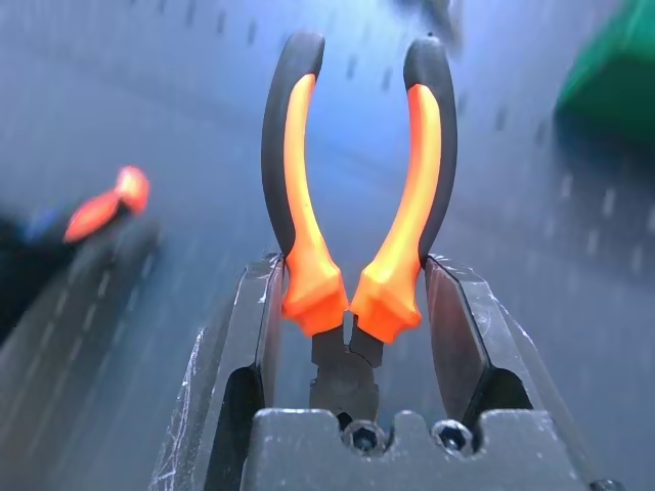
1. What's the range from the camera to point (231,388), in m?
0.084 m, roughly.
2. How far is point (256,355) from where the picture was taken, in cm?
8.9 cm or so.
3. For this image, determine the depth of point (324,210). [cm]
26.3 cm.
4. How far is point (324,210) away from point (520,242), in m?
Approximately 0.121 m.
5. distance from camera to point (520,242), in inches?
Close to 9.6 in.
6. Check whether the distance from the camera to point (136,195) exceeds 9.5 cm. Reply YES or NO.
YES
